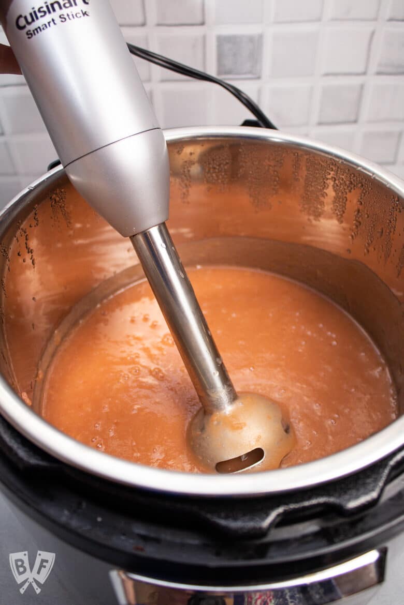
### distance from camera to the pureed applesauce located at (255, 348)?
48.7 cm.

### how long is the pureed applesauce located at (255, 348)
22.6 cm.

